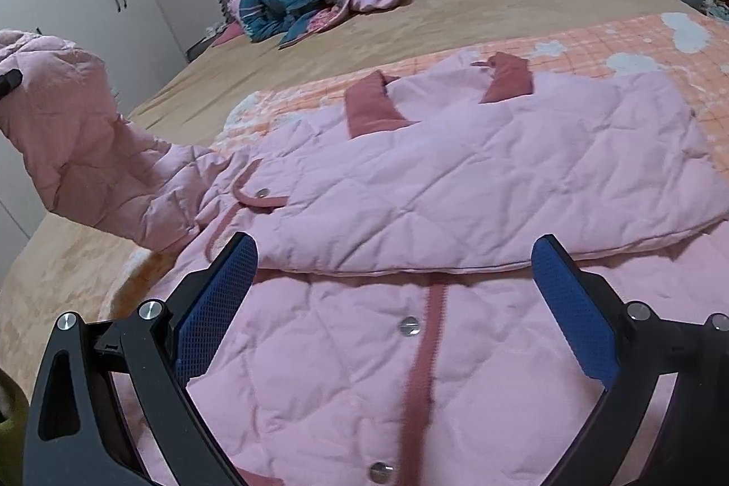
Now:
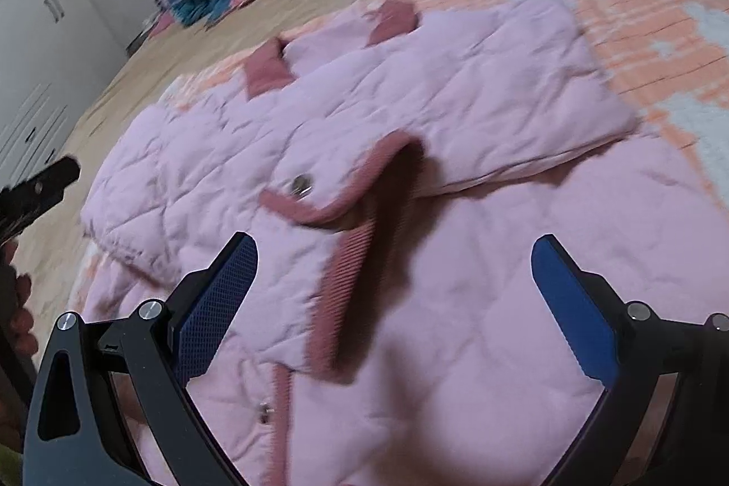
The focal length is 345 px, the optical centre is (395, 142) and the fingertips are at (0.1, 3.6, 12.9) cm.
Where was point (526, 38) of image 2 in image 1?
[651, 117]
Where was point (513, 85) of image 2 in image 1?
[645, 164]
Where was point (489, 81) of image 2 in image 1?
[623, 157]
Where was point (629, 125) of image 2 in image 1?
out of view
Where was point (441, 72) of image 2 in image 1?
[578, 141]
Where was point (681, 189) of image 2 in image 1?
out of view
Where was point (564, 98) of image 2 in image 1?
[684, 178]
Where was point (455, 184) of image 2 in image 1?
[596, 252]
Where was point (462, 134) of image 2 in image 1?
[602, 206]
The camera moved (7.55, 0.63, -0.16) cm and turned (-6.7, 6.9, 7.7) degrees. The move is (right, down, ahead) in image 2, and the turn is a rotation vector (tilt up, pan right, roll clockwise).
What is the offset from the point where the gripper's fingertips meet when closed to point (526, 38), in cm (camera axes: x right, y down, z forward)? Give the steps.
Same point in image 1: (651, 117)
Lens distortion: too large to triangulate
Depth by eye ≈ 25.4 cm
Right of the camera ≈ 10.5 cm
Down from the camera ≈ -8.4 cm
From the fingertips = (right, down, depth) − fingertips = (10.5, -8.4, 25.4) − (0.1, 3.6, 12.9) = (10.4, -12.0, 12.5) cm
Between the fingers? no
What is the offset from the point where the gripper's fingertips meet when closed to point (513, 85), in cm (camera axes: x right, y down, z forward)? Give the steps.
Same point in image 1: (645, 164)
Lens distortion: too large to triangulate
Depth by eye ≈ 22.7 cm
Right of the camera ≈ 8.1 cm
Down from the camera ≈ -3.9 cm
From the fingertips = (right, down, depth) − fingertips = (8.1, -3.9, 22.7) − (0.1, 3.6, 12.9) = (8.0, -7.5, 9.8) cm
Between the fingers? no
